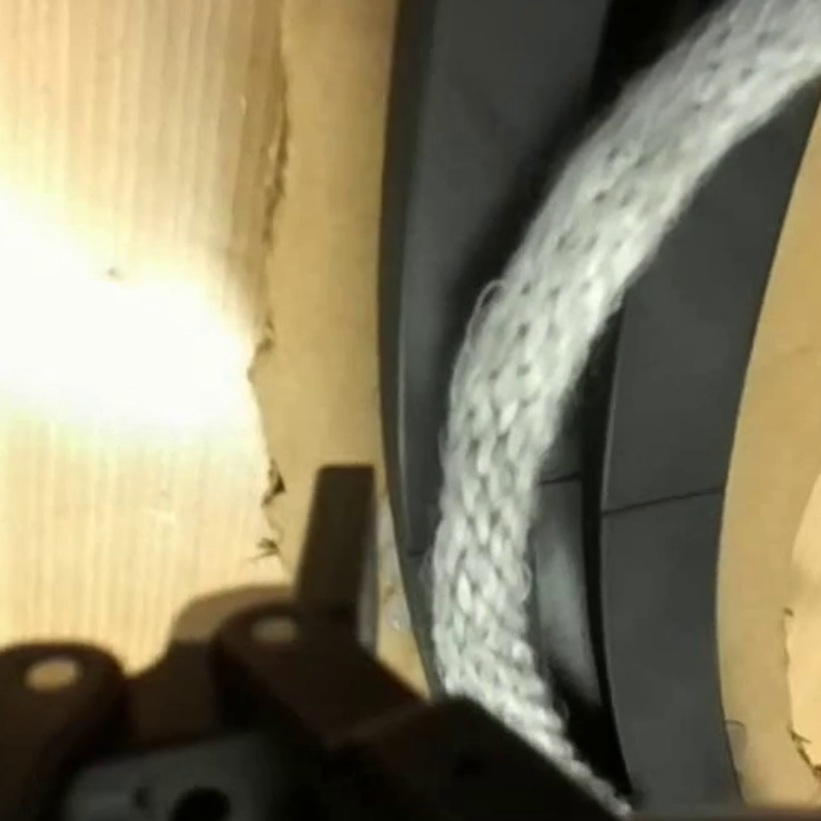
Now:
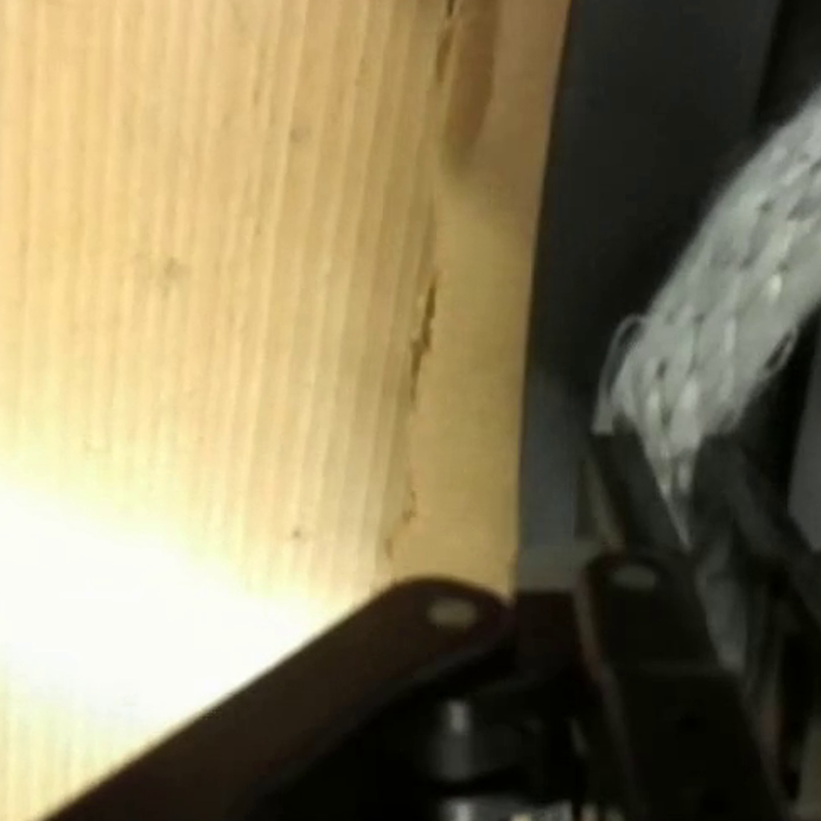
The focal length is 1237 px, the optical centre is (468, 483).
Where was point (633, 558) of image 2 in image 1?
on the gripper
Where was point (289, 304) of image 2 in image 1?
[87, 64]
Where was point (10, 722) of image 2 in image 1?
out of view
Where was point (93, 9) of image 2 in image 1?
out of view
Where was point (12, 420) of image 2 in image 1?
out of view
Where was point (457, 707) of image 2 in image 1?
on the gripper
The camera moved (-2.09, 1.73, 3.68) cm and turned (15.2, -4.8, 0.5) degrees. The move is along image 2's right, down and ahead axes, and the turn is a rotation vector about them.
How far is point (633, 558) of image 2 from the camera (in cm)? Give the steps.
In image 1: it moves with the camera, so can't triangulate
Depth: about 12.9 cm
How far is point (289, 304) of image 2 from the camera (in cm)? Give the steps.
In image 1: (87, 64)
Lens distortion: small
Without the rotation = (87, 64) rotated by (-15.2, 4.8, -0.5) degrees = (212, 415)
Disparity in y = 415 - 304 = 111 px
Pixels from centre = 415 - 483 = -68 px
Depth = (focal length * move down - pixels from centre * move ahead) / disparity = (1237 * 1.73 - (-68) * 3.68) / 111 = (2140.01 - (-250.24)) / 111 = 2390.25 / 111 = 21.5 cm
